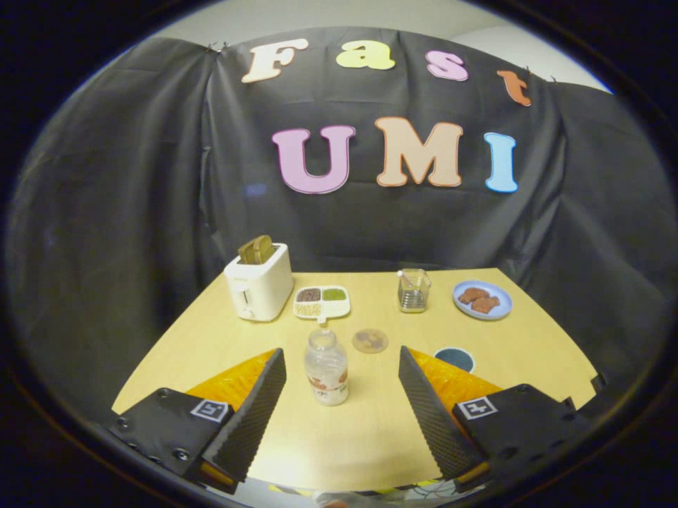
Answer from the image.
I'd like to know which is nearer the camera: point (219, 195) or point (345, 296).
point (345, 296)

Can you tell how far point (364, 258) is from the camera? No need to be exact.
around 918mm

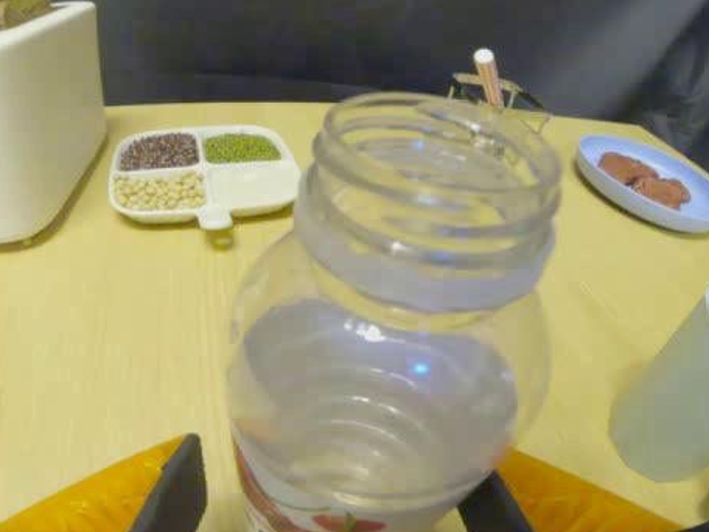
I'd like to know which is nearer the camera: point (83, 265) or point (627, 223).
point (83, 265)

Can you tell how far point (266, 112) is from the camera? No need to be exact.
around 532mm

